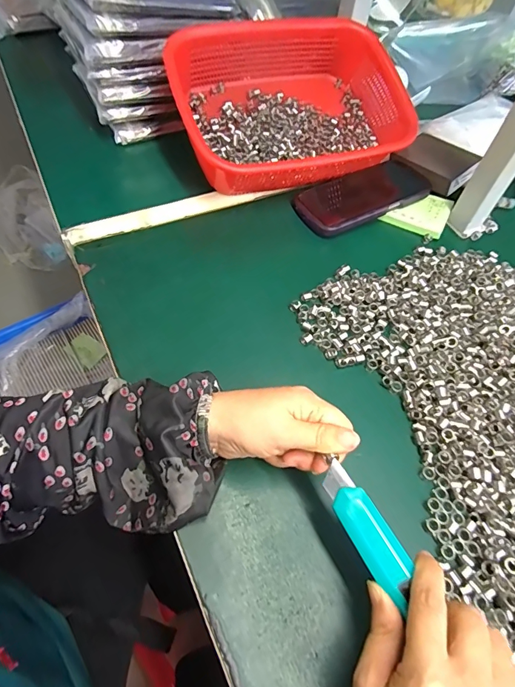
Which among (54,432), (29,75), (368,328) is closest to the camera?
(54,432)

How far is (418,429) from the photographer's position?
35.5 cm

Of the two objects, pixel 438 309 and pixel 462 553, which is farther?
pixel 438 309

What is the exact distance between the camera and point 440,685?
0.646 feet

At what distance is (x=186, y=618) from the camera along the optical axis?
64.8cm

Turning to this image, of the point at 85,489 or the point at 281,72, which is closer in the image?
the point at 85,489

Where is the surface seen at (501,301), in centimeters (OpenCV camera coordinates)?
(25.2, -4.3, 42.4)

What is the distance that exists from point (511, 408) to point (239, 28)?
0.533 metres

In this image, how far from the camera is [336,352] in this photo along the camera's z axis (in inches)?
15.47

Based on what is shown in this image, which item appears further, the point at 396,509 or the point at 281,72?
the point at 281,72

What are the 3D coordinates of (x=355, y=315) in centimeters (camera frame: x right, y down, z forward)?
(10.0, -2.9, 41.8)

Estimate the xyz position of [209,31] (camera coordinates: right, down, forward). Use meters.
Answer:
(-0.058, -0.378, 0.497)

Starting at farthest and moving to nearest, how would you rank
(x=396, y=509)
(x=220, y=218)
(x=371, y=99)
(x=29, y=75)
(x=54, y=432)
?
(x=29, y=75) → (x=371, y=99) → (x=220, y=218) → (x=396, y=509) → (x=54, y=432)

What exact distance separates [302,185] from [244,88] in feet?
0.545

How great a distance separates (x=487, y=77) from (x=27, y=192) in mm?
1529

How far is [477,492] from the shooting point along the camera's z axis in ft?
1.062

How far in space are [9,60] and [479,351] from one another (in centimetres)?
88.2

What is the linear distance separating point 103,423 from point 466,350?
1.092 feet

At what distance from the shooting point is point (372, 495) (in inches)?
12.98

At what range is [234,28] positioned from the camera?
1.668 feet

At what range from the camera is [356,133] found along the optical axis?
1.862ft

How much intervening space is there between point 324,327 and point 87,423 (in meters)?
0.232

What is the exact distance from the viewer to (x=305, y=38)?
0.546m
